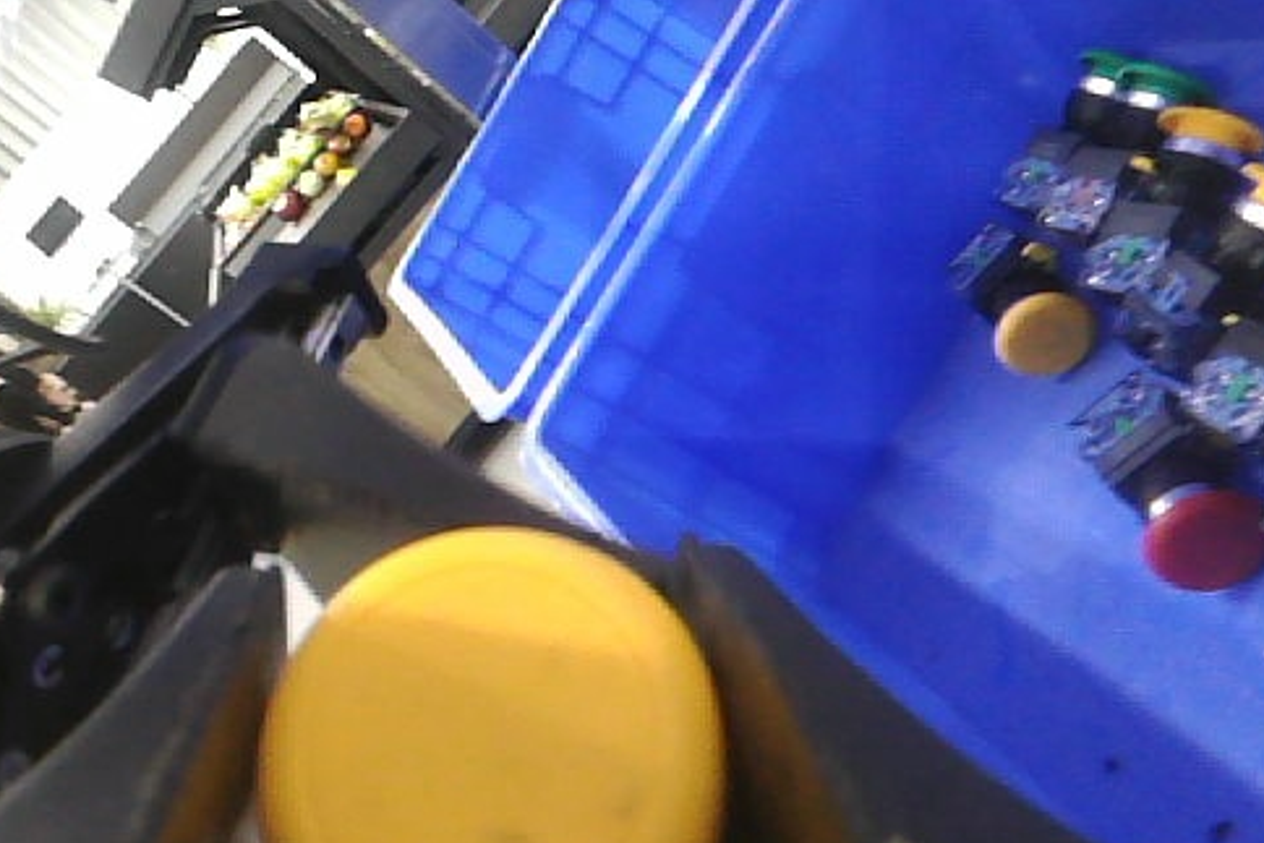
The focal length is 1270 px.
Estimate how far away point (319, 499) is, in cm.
16.5
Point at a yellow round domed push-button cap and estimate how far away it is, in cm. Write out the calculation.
Position in the image: (497, 755)
Opposite edges: (262, 742), (722, 742)
Size in the image = 722 - 262 = 460 px
True size ~ 3.3 cm
Depth = focal length * true size / size in the image = 1270 * 3.3 / 460 = 9.1 cm
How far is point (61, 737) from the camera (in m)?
0.172
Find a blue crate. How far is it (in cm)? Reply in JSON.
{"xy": [782, 390], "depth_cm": 58.8}
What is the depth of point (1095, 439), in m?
0.463
